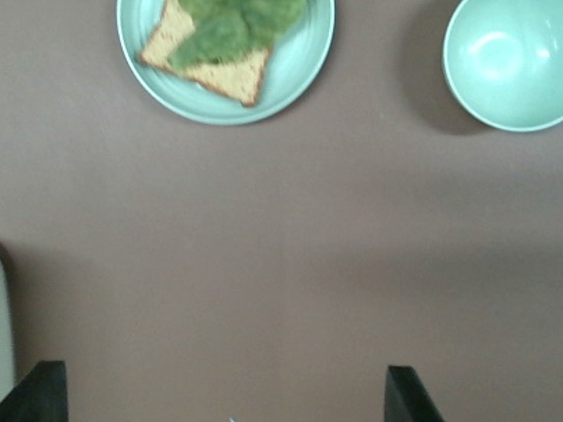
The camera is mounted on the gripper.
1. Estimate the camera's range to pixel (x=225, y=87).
It's 492 mm away.
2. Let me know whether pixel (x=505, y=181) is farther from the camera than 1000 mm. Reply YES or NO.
NO
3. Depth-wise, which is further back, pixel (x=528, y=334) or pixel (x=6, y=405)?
Pixel (x=528, y=334) is farther.
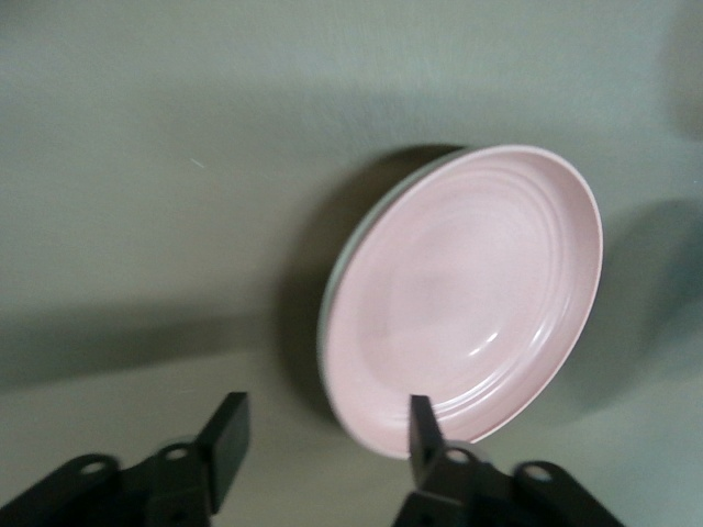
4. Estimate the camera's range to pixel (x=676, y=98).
It's 293 mm away.
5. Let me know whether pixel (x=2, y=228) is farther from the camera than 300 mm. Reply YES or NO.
NO
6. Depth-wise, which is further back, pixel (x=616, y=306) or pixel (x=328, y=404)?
Pixel (x=616, y=306) is farther.
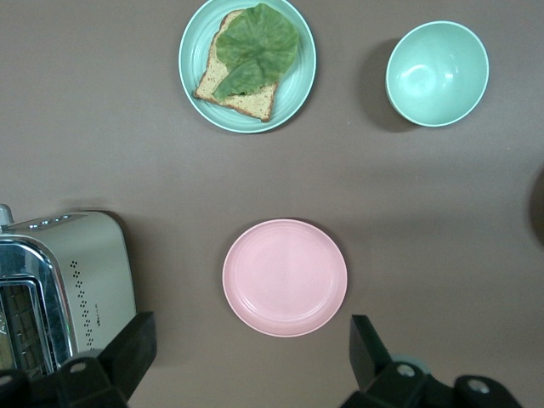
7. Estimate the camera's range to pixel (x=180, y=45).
It's 475 mm away.
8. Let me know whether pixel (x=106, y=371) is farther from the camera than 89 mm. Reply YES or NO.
YES
